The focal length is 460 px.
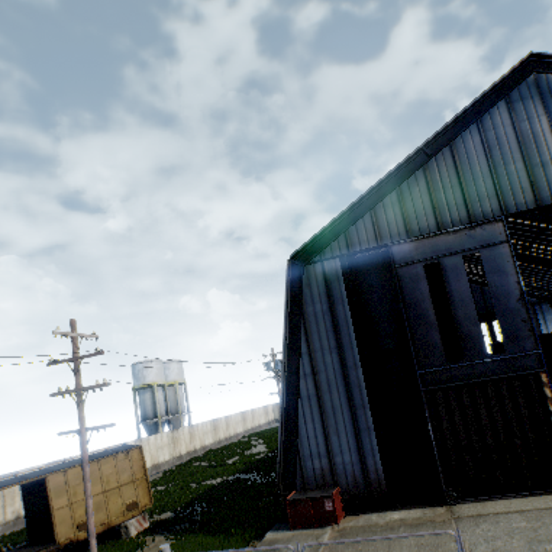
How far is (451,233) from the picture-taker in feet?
62.9

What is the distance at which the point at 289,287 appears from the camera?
20.5 meters

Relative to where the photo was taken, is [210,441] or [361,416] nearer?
[361,416]

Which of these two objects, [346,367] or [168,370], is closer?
[346,367]

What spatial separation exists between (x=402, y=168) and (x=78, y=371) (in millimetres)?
15321

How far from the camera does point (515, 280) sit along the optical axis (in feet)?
59.6

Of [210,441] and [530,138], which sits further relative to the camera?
[210,441]

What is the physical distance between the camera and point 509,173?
19.2 meters

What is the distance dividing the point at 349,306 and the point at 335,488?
7.40 meters

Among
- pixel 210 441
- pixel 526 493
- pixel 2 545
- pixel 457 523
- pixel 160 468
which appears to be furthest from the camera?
pixel 210 441

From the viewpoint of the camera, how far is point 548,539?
1270 centimetres

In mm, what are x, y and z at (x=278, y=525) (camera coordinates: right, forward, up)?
(126, 18407, -10221)

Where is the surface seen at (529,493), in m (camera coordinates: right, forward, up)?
(9.30, 16.54, -8.01)

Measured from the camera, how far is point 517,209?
1879 centimetres

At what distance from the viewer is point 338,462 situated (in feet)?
61.8

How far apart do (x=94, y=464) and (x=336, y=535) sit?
1341 cm

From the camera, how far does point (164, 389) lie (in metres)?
62.2

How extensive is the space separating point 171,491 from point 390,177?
2614 cm

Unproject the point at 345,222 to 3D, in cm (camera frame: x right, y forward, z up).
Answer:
(309, 2070, 231)

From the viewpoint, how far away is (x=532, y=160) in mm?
19009

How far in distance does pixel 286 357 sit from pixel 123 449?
37.3ft

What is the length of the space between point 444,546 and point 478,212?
12612 mm

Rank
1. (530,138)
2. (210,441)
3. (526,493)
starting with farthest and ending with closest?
(210,441), (530,138), (526,493)
